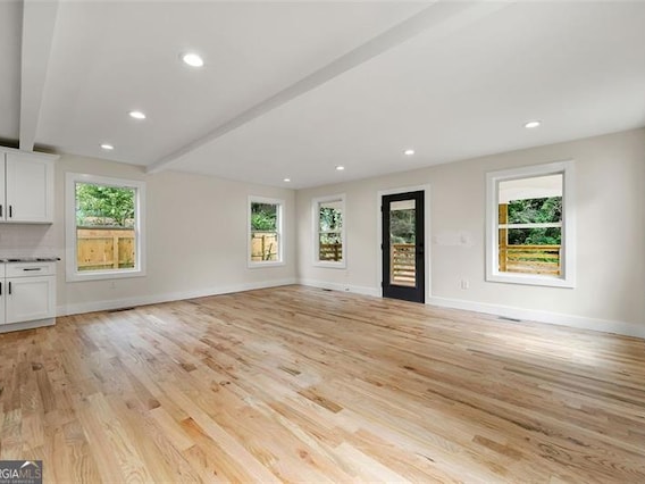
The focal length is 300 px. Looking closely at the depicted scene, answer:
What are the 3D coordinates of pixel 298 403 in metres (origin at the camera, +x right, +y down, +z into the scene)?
(-0.16, 1.10, 2.08)

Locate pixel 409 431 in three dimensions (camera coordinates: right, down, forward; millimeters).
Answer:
(509, 1097, 1750)

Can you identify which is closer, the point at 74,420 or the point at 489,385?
the point at 74,420

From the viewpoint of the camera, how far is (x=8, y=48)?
220 cm

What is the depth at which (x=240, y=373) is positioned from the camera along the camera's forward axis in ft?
8.47

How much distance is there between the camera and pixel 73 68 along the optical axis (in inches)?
94.9

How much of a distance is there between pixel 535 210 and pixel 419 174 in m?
1.98

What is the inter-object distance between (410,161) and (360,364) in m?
3.45

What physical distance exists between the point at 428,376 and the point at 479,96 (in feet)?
8.05

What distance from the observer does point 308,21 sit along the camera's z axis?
1843 mm

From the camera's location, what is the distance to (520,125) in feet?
10.9

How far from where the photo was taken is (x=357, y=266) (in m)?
6.39

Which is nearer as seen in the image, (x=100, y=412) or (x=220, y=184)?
(x=100, y=412)

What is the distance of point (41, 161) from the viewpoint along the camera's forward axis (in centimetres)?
432

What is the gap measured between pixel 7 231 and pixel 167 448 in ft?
14.9

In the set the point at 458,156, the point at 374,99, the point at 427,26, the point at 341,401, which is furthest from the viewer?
the point at 458,156

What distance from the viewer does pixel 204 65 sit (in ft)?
7.63

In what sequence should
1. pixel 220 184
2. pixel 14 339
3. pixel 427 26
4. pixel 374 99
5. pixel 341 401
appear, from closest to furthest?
pixel 427 26
pixel 341 401
pixel 374 99
pixel 14 339
pixel 220 184

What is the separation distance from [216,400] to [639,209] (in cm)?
477

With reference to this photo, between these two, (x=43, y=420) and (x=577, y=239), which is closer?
(x=43, y=420)

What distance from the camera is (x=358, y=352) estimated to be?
9.88 ft

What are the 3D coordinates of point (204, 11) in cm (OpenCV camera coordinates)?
(-67, -133, 180)

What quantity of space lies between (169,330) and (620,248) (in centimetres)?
553
